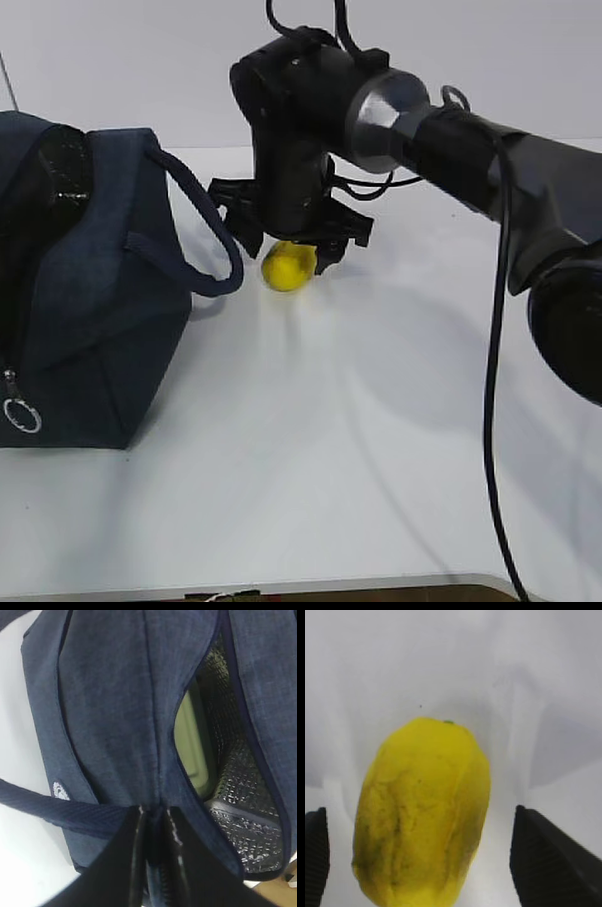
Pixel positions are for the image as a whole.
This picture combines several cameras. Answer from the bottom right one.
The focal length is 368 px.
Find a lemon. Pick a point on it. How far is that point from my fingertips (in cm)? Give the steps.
Where the fingertips would meet: pixel (418, 835), depth ~ 12.1 cm
Lemon: pixel (420, 817), depth ~ 10.6 cm
Forward = object depth - fingertip depth = 10.6 - 12.1 = -1.5 cm
Right of the fingertips ~ 0.1 cm
Down from the fingertips ~ -0.8 cm
Distance = sqrt(forward**2 + right**2 + down**2) = sqrt((-1.5)**2 + 0.1**2 + (-0.8)**2) = 1.7 cm
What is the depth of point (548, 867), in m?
0.093
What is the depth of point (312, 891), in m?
0.105
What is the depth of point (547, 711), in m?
0.143
